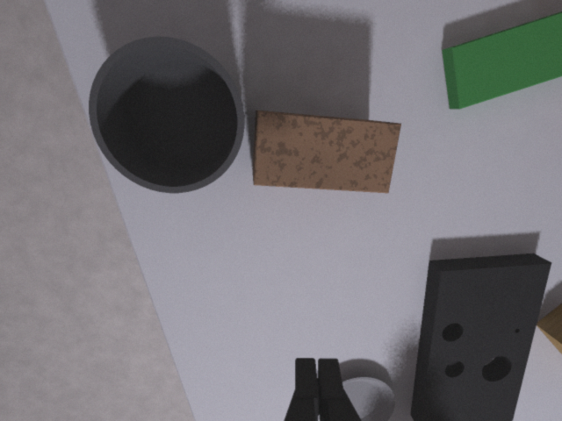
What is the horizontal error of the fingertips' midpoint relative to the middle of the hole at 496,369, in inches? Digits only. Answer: 9
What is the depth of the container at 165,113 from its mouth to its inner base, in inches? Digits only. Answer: 2
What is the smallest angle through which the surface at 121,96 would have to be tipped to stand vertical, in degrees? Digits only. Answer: 1
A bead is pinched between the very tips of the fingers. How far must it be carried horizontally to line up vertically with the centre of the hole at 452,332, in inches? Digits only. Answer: 6
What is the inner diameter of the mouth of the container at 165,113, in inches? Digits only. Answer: 3
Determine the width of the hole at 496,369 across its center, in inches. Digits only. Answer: 1
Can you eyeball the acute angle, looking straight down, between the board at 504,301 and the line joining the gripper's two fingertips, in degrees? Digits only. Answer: 89
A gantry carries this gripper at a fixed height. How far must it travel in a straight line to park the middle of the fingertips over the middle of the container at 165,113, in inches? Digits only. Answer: 4
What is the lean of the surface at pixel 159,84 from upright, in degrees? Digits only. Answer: 90
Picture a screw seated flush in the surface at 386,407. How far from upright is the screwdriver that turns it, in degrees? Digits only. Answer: 40
